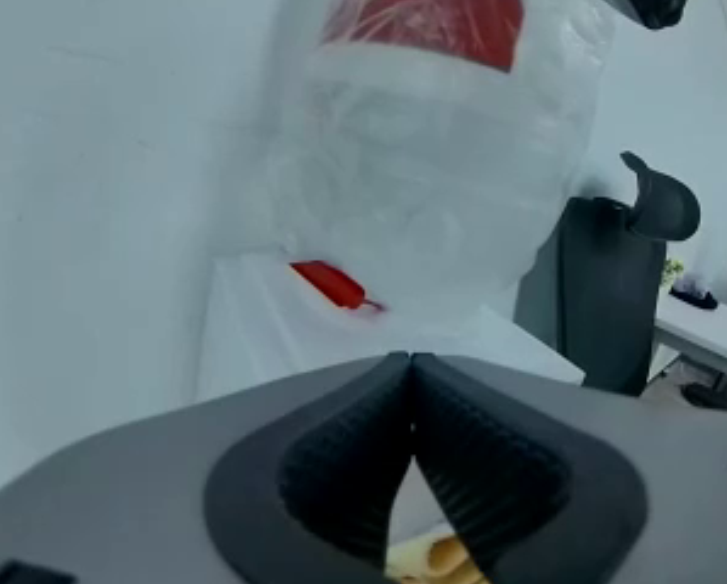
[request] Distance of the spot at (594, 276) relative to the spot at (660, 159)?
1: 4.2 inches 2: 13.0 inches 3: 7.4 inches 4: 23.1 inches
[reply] 4
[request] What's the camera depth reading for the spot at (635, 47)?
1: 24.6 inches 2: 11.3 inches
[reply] 1
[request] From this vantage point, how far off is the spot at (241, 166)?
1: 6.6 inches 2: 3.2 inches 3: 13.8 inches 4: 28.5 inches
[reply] 3
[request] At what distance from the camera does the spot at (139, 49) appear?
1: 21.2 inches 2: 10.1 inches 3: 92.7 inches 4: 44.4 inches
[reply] 2
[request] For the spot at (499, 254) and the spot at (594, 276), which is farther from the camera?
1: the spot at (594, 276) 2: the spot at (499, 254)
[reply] 1
